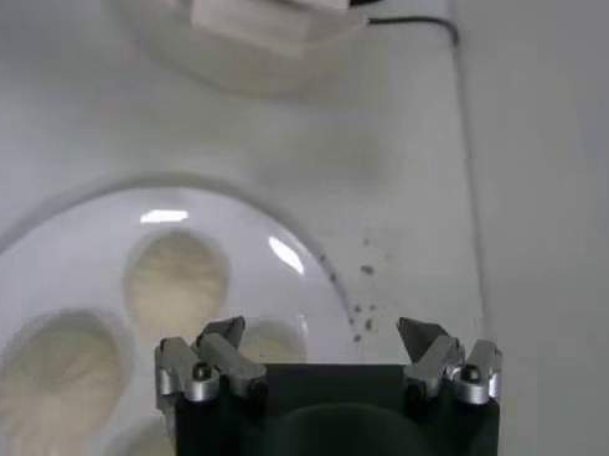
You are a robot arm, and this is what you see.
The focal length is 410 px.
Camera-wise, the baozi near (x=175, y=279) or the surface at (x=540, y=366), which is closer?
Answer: The baozi near (x=175, y=279) is in front.
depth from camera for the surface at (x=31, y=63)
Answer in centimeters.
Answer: Somewhere near 34.3 cm.
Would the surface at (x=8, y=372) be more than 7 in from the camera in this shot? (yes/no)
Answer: Yes.
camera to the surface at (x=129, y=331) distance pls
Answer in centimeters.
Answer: I'd say 32.8 cm.
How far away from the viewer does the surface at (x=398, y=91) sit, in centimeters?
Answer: 45.0 cm or so.
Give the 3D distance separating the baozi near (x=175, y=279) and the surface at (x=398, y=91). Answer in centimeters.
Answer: roughly 30.9 cm
